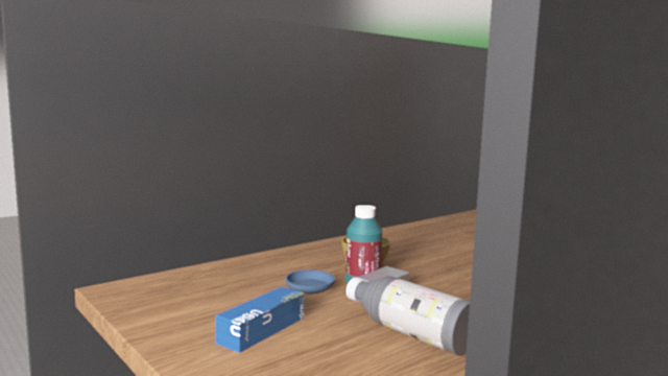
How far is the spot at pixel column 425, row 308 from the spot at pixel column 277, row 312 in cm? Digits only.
17.8

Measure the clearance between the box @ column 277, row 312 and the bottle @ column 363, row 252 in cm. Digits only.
14.5

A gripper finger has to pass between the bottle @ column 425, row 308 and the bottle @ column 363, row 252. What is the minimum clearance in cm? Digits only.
7.9

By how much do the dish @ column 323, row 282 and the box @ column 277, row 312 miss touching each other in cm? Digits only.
6.0

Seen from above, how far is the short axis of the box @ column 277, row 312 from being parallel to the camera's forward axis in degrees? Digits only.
56

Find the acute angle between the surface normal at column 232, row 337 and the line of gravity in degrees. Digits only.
90

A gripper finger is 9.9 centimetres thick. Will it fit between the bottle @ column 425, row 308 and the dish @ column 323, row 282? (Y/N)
N.

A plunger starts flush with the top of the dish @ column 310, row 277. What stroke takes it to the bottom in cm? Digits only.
1.2

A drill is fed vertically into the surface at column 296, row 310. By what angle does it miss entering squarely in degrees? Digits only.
90

